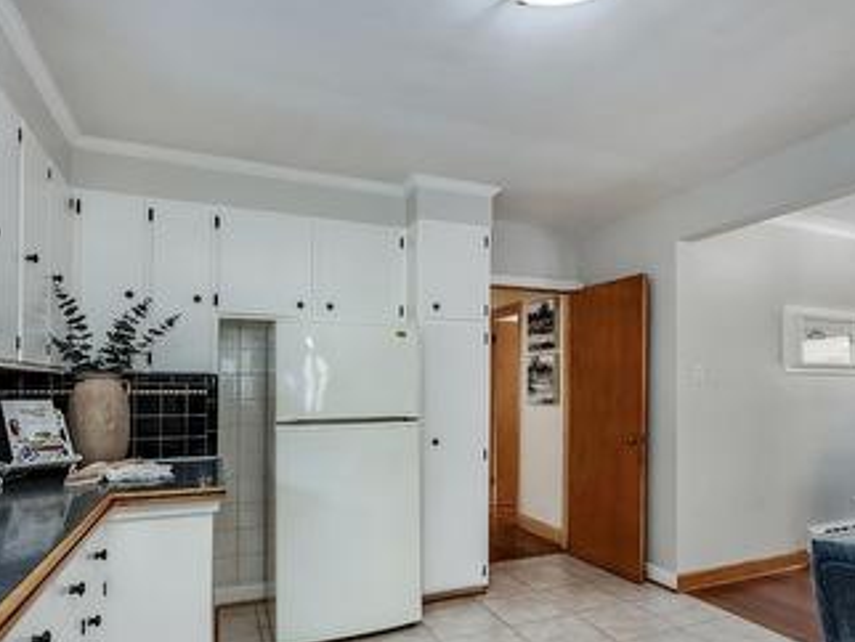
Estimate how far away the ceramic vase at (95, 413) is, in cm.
245.1
